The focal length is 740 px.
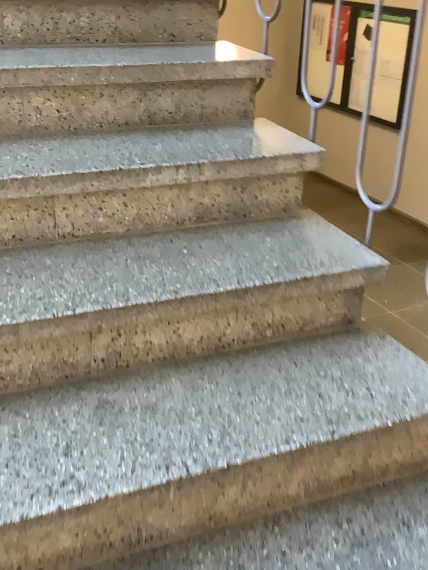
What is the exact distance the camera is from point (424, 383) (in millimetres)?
1445

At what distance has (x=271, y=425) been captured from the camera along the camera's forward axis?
132cm

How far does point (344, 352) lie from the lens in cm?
157

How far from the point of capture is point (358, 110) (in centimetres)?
162

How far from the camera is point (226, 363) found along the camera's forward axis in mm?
1522

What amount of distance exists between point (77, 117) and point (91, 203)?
1.05ft

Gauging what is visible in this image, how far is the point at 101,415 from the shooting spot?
1.33m

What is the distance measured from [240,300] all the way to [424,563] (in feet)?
1.86

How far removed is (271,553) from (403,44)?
3.27 feet

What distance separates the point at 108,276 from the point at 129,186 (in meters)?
0.24

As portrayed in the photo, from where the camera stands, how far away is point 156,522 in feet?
4.09

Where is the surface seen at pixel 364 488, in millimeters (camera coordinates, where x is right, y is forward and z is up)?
(281, 1400, -377)

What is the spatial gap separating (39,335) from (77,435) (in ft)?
0.64

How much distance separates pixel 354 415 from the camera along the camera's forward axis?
4.44 ft

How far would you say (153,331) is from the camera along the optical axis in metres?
1.41

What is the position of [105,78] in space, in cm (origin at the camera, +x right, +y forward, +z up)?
(-27, 180, 51)

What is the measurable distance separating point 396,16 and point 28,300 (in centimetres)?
92

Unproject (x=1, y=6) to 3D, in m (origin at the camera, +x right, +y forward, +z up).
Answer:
(-0.56, 1.91, 0.74)

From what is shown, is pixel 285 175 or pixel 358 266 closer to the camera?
pixel 358 266
